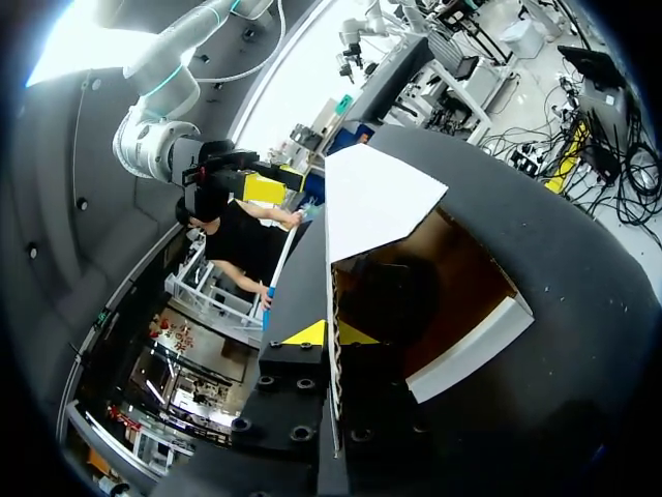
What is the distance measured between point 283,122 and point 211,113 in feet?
5.431

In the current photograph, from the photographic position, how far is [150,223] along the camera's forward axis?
2.838 metres

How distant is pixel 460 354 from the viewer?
89 millimetres

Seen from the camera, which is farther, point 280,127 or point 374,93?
point 280,127

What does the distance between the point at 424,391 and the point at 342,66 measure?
7.236ft

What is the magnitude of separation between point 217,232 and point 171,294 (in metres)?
2.600

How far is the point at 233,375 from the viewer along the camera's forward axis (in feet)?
12.173

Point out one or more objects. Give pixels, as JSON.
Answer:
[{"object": "lid", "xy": [374, 196]}]

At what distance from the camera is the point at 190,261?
281.1 cm

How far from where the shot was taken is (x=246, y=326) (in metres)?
2.879

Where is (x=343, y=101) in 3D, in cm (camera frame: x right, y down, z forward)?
(21.4, -275.9, 362.6)

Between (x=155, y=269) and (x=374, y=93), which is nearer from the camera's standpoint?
(x=374, y=93)

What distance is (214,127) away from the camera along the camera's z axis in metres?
3.751

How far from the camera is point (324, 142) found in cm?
404.4

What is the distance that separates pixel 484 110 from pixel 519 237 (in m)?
1.742

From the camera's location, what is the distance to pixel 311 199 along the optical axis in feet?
15.251

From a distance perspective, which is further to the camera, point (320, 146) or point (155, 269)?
point (320, 146)

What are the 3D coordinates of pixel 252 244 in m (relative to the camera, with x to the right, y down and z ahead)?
(-0.505, 0.009, 1.316)
